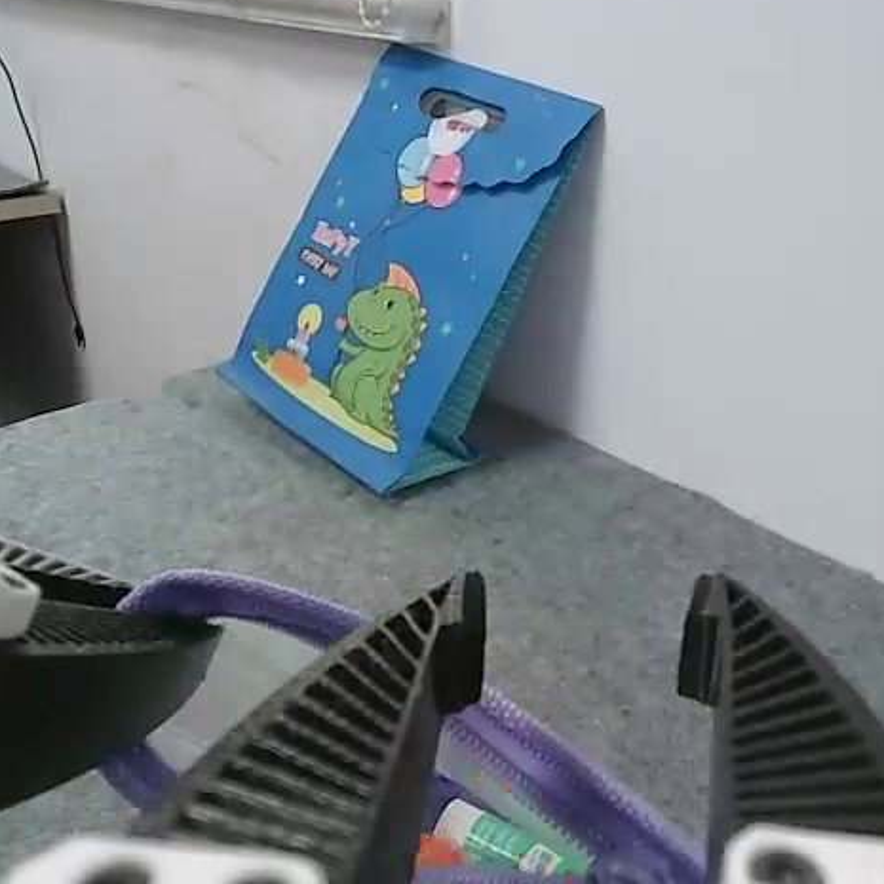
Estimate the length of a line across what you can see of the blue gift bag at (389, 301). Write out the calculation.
True span ≈ 27.5 cm
Edges: (332, 461), (474, 67)
Span in pixels = √((474 − 332)² + (461 − 67)²) = 419 px
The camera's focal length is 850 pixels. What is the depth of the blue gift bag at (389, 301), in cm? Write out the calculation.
Distance = focal length × true span ÷ span in pixels = 850 × 27.5 ÷ 419 = 55.8 cm
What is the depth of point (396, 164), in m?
0.59
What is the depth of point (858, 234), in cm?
43.9
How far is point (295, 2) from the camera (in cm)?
64.9
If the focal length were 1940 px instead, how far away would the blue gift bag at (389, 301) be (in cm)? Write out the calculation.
Distance = focal length × true span ÷ span in pixels = 1940 × 27.5 ÷ 419 = 127.3 cm
